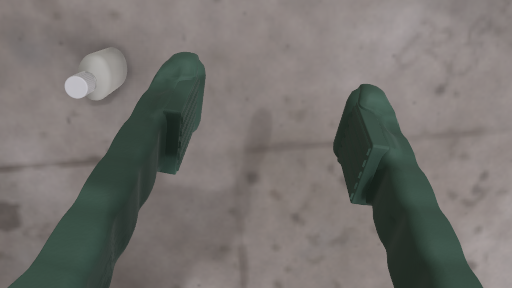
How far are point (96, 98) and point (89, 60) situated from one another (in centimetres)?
2.6

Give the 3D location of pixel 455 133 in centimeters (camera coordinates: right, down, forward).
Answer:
(17.3, -0.9, 38.0)

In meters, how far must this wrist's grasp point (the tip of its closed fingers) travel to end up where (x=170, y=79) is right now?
0.043

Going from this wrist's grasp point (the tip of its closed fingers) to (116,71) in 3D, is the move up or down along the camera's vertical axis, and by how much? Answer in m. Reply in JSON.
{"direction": "up", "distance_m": 0.037}

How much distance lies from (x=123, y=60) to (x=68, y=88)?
0.270 feet

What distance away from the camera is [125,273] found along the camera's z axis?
401mm

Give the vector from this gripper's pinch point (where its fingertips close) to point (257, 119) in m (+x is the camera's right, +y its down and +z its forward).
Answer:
(-0.005, -0.006, 0.190)

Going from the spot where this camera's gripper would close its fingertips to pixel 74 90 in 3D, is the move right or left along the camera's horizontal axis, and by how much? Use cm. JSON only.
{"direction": "left", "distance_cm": 11.4}

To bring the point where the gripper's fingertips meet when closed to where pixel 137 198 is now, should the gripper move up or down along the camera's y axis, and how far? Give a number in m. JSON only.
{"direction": "down", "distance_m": 0.029}

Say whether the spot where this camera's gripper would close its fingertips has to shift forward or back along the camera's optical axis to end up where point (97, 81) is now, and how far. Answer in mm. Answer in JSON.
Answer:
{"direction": "forward", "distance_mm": 110}

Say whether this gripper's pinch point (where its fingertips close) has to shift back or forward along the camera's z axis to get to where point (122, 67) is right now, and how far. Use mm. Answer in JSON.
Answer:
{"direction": "forward", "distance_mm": 153}

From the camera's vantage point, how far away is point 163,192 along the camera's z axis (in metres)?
0.380

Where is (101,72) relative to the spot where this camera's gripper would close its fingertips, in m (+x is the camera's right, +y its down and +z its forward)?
(-0.108, -0.033, 0.113)

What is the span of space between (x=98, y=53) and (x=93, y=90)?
32 mm

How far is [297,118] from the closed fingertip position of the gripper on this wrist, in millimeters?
194

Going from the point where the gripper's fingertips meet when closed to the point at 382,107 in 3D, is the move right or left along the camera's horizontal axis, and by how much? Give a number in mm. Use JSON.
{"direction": "right", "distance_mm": 40}

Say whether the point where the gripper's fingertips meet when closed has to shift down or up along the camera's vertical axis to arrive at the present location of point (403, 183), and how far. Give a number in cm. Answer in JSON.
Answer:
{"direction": "down", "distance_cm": 2.6}

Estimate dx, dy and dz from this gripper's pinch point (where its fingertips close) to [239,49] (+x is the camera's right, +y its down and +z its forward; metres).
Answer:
(-0.020, -0.060, 0.172)

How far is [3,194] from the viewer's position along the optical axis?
37.2 cm

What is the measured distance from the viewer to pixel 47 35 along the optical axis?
1.102ft
